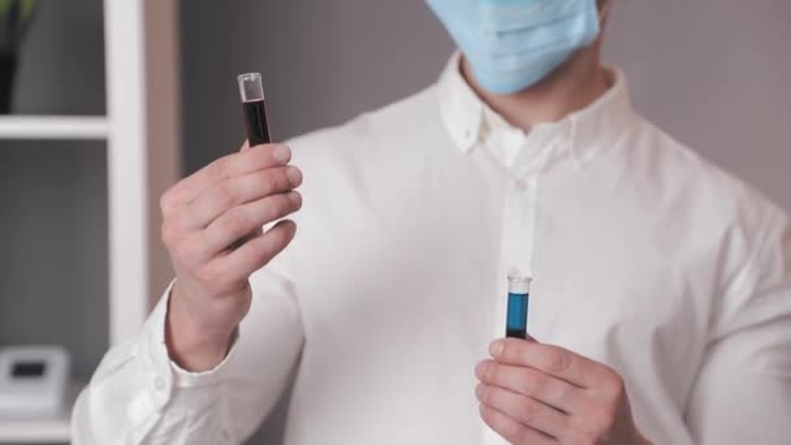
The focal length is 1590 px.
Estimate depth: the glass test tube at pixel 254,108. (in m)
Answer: 1.15 m
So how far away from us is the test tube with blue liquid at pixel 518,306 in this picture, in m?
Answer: 1.16 m
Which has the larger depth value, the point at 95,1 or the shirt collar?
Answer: The point at 95,1
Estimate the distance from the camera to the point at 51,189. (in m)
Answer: 1.86 m
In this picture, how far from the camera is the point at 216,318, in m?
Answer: 1.20 m
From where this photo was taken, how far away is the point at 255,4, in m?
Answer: 1.84 m
